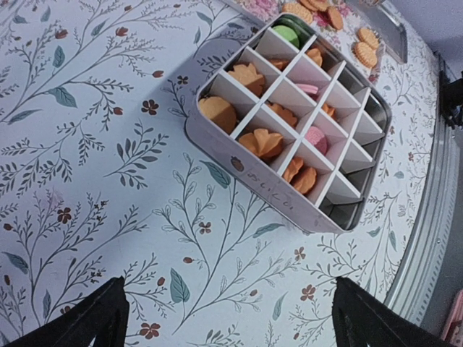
**Question:** Could you estimate how far the green cookie located at (286, 32) is from the fingertips of the gripper?
(a) 27.1 centimeters (b) 57.5 centimeters
**Answer:** (a)

**Question:** Does the end effector need a leftward or rightward shift to align with the box located at (331, 207)?
(a) left (b) right
**Answer:** (b)

**Question:** What distance is the box located at (331, 207) from the camera at?
(a) 25.0 centimeters (b) 12.1 centimeters (c) 17.4 centimeters
**Answer:** (a)

